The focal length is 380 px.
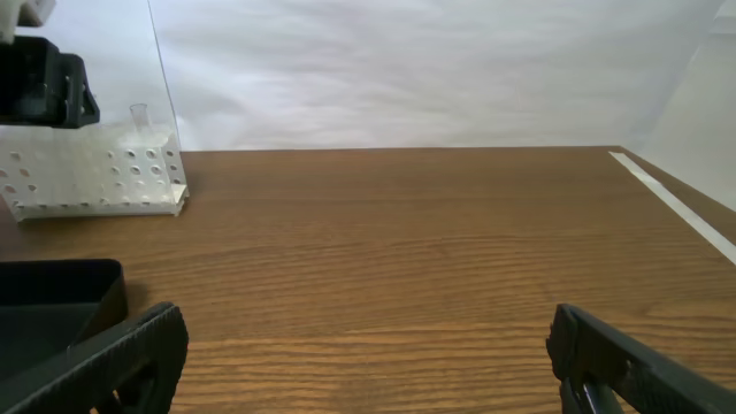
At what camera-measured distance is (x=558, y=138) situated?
668 millimetres

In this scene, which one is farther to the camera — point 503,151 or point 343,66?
point 503,151

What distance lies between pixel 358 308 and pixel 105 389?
269 mm

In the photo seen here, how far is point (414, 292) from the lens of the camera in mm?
352

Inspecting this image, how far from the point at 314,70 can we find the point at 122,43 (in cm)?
26.2

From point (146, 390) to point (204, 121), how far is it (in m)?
0.567

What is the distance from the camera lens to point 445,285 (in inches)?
14.21

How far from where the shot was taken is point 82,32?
1.629 feet

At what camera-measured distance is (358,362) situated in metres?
0.284

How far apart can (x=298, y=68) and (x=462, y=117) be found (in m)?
0.276

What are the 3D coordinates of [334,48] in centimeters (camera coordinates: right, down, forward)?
(-5.0, -23.6, 54.5)

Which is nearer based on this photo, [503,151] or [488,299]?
[488,299]

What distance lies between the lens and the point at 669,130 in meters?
0.637

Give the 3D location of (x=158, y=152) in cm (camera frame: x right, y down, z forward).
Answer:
(-22.4, -6.2, 39.8)

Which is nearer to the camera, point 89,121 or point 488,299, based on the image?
point 488,299

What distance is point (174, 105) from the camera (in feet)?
1.843

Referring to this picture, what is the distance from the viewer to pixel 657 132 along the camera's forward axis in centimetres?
66.0

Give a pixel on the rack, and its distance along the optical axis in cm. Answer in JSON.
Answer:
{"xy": [98, 173], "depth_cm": 40.2}
